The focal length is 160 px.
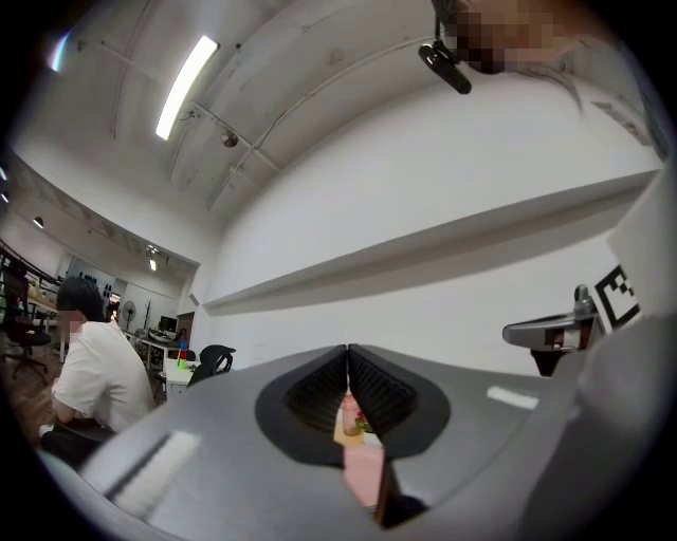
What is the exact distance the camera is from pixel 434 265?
23.79 inches

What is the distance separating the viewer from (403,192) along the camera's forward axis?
626 millimetres

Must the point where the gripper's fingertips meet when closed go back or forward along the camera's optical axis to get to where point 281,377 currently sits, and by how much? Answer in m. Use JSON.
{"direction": "back", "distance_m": 0.046}

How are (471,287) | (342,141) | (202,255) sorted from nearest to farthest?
1. (471,287)
2. (342,141)
3. (202,255)

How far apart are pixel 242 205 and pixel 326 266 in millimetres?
2453

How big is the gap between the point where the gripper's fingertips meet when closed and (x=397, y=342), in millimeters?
569

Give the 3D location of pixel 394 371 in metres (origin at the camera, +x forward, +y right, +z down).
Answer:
(0.070, 0.027, 0.052)

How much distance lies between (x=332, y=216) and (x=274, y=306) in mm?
772

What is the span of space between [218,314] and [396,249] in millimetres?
2307

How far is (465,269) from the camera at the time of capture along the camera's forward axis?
525mm

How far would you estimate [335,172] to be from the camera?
1.00 meters

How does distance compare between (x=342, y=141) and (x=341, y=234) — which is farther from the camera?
(x=342, y=141)

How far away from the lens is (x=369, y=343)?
0.64m

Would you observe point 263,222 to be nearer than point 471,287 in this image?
No

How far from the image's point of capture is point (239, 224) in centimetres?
197.5

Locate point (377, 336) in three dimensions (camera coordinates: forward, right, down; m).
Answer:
(0.631, 0.152, 0.290)

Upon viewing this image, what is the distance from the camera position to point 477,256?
1.679 ft

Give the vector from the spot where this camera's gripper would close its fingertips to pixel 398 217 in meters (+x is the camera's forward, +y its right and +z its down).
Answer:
(0.487, 0.220, -0.259)

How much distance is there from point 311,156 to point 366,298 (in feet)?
4.94

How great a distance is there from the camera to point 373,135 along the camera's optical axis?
944 mm

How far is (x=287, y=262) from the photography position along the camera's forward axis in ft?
2.98

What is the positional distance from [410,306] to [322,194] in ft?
2.79

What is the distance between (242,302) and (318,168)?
4.766ft

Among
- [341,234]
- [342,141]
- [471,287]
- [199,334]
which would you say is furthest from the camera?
[199,334]

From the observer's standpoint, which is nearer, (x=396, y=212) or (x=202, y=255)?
(x=396, y=212)

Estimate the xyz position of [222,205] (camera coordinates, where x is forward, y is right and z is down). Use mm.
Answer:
(2272, -2063, -1097)

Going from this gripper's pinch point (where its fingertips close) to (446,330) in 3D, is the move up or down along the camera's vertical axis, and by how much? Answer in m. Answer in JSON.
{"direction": "down", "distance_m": 0.173}
